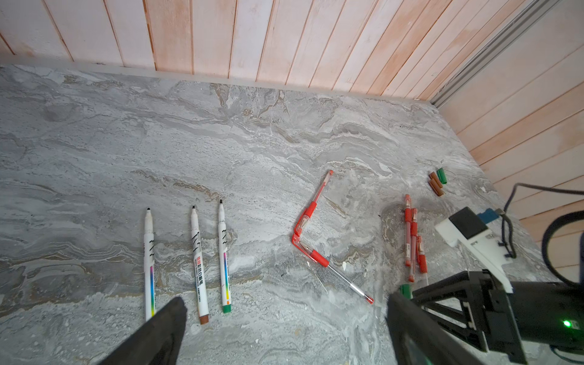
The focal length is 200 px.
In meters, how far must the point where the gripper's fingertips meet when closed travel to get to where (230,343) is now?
0.187

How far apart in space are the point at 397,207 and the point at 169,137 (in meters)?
0.440

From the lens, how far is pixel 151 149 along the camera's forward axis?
300mm

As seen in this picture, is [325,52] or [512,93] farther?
[512,93]

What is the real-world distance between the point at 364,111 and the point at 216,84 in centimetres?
37.6

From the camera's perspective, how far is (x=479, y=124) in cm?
68.3

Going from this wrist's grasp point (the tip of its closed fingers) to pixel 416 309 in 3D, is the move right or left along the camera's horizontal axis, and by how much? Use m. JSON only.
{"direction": "right", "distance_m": 0.052}

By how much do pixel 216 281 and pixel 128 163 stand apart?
0.192 metres

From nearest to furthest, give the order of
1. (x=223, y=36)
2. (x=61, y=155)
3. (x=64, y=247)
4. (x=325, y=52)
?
(x=64, y=247)
(x=61, y=155)
(x=223, y=36)
(x=325, y=52)

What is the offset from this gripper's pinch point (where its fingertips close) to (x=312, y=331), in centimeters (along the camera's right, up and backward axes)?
(3.5, -12.1, -17.0)

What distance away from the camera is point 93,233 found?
0.233 meters

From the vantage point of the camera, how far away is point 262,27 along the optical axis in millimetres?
396

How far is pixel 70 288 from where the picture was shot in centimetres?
20.6

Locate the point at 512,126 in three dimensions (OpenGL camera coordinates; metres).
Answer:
(0.686, 0.175, -0.617)

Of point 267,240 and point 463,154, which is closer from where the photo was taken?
point 267,240

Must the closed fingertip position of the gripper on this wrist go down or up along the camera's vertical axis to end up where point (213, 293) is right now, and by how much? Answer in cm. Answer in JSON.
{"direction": "down", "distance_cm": 6.7}

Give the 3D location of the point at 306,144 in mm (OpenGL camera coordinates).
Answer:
(41, 83, -416)

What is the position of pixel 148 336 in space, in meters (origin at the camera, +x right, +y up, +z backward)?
(-0.047, -0.048, -0.070)

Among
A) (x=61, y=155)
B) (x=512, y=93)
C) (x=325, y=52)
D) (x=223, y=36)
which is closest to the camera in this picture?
(x=61, y=155)

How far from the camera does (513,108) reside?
612mm

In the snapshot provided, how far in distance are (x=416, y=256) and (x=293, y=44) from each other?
473mm

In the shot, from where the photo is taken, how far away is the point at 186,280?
243 mm

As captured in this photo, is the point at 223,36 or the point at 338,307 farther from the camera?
the point at 223,36

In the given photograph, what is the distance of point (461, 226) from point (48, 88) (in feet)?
1.917

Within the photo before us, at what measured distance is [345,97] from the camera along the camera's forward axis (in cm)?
54.7

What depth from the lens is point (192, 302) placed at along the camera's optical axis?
235 millimetres

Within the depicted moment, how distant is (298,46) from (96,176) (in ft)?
1.413
